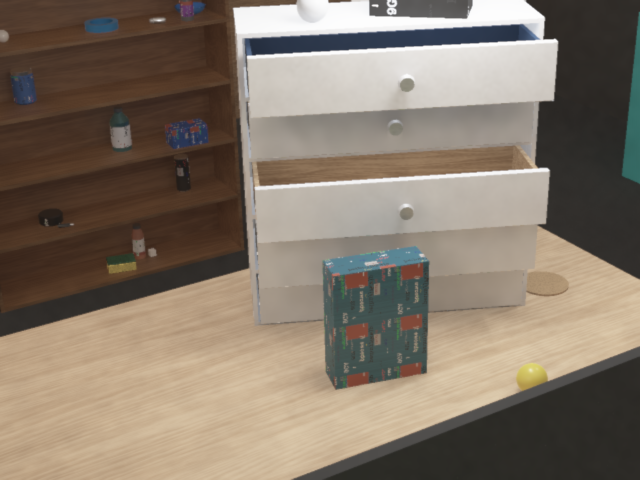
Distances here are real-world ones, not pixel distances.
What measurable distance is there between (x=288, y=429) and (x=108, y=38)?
80.98 inches

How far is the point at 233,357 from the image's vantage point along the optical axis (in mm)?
1894

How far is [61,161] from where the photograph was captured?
11.816 feet

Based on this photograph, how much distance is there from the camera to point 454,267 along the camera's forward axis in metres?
1.895

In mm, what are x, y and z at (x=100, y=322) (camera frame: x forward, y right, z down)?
(2020, -422, 158)

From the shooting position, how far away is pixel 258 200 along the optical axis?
1.752 metres

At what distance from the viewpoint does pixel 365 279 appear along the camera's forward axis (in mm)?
1716

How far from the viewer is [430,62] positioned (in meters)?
1.687

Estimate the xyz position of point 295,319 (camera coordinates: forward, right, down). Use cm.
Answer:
(198.3, -4.6, 15.0)

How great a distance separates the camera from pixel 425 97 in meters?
1.712

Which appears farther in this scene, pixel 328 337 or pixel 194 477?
pixel 328 337

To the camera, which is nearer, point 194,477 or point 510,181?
point 194,477

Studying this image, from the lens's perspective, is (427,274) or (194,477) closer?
(194,477)

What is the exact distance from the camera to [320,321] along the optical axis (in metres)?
2.002

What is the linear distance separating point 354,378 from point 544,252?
0.650m

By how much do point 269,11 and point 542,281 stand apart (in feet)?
2.508

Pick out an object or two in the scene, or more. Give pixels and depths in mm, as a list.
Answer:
- coaster (546, 283): 2107 mm

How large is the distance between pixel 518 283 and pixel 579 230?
2133mm
